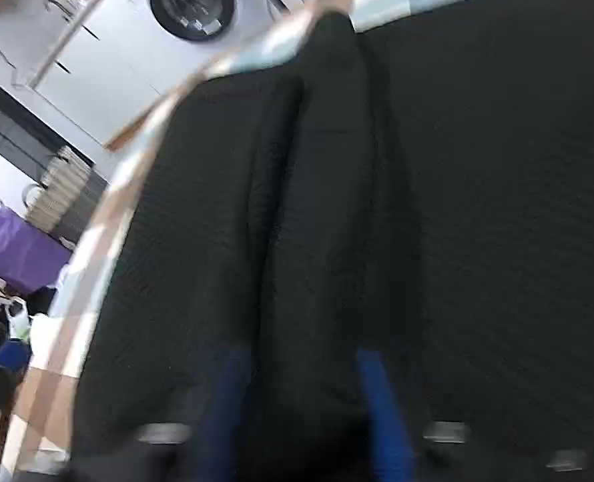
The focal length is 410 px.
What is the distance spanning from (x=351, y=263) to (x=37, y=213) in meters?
1.973

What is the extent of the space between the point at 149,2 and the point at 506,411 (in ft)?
8.776

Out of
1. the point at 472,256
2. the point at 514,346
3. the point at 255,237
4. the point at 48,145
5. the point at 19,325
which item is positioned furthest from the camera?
the point at 48,145

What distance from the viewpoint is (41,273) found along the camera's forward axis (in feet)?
5.430

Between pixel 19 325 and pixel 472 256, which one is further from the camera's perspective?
pixel 19 325

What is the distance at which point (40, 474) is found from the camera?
0.199 feet

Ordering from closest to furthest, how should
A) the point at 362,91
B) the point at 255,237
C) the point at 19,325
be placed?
the point at 255,237
the point at 362,91
the point at 19,325

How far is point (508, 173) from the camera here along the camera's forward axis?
0.161m

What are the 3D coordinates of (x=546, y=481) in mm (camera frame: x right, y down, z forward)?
(50, 48, 60)

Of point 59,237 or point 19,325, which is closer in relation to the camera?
point 19,325

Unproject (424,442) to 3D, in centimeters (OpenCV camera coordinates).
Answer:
(2.7, 4.2, 7.6)

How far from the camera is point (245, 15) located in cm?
213.9

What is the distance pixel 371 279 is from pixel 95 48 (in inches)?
127.60

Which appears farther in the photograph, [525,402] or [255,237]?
[255,237]

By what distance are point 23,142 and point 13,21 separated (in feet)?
4.148

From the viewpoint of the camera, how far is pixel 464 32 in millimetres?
227

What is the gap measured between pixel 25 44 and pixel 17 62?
201mm

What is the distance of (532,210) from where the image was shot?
14.7 centimetres

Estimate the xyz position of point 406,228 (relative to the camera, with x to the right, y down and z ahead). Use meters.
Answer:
(0.047, -0.006, 0.173)

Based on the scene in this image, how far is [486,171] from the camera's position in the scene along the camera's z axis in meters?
0.167

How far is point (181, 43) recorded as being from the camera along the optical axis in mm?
2422

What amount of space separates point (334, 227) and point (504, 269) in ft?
0.238

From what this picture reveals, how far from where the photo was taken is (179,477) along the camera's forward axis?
0.065 meters
